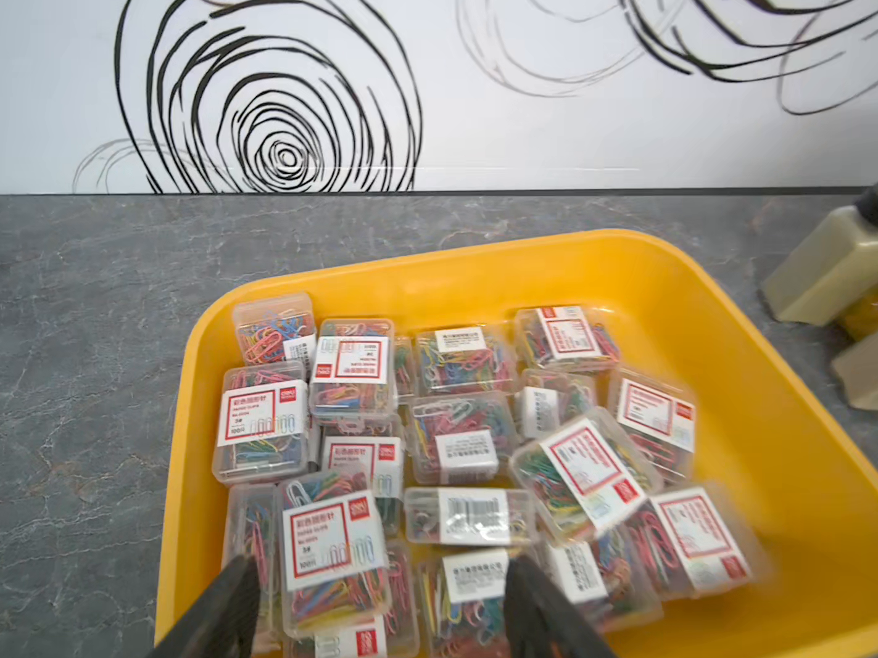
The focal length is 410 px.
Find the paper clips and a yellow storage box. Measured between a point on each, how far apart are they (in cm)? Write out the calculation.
Paper clips: pixel (461, 434), depth ≈ 26.5 cm
Yellow storage box: pixel (692, 292), depth ≈ 29.1 cm
Difference across the image ≈ 18.9 cm
Depth difference = 29.1 − 26.5 = 2.6 cm
Total distance = √(difference across the image² + depth difference²) = √(18.9² + 2.6²) = 19.1 cm
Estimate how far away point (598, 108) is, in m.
0.428
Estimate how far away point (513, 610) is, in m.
0.089
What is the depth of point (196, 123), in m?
0.442
